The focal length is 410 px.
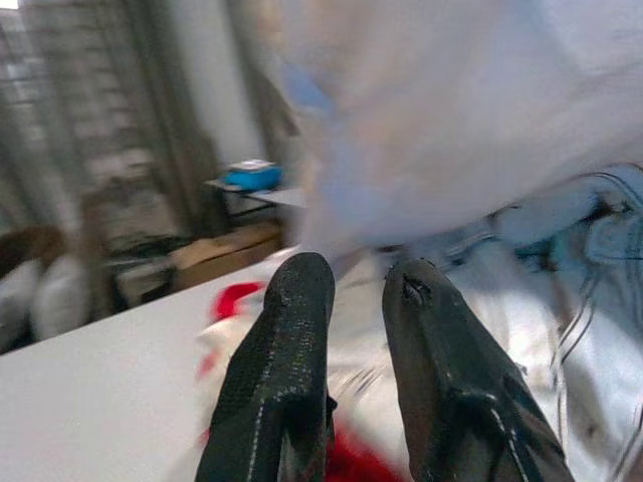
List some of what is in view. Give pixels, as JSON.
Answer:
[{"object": "raised shirt", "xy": [453, 131]}]

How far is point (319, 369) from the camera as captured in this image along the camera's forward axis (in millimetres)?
63

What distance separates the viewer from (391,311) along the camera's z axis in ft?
0.293

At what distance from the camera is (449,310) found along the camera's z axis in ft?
0.239

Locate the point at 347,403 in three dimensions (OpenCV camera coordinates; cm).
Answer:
(1.3, 9.3, 23.2)

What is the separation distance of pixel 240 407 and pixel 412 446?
0.034 meters

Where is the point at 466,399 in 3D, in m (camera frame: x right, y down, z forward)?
(0.021, 0.023, 0.059)

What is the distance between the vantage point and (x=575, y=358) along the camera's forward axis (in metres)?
0.222

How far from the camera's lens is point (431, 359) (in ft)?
0.213

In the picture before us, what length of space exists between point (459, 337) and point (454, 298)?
0.036 ft

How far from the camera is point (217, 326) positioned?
0.325 metres

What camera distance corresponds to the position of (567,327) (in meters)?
0.234

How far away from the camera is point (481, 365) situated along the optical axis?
63 mm
